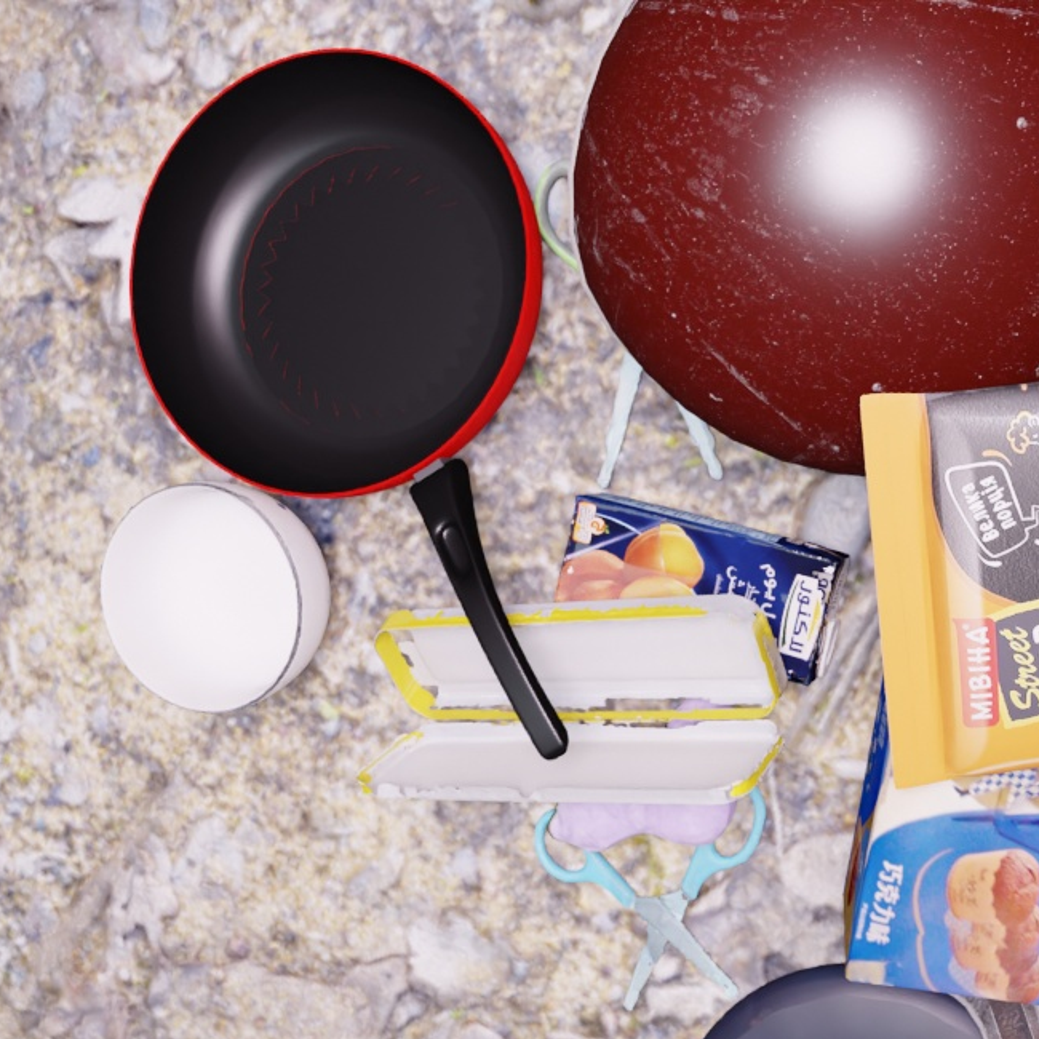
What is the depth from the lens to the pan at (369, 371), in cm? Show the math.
Opposite edges: (258, 68), (560, 753)
True span across the view ≈ 35.0 cm
Span in the image = √((560 - 258)² + (753 - 68)²) = 749 px
Focal length ≈ 1470 px
Depth = focal length × true span / span in the image = 1470 × 35.0 / 749 = 68.7 cm
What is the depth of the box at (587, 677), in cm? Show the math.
Opposite edges: (386, 671), (783, 674)
True span across the view ≈ 18.2 cm
Span in the image = √((783 - 386)² + (674 - 671)²) = 397 px
Depth = focal length × true span / span in the image = 1470 × 18.2 / 397 = 67.4 cm
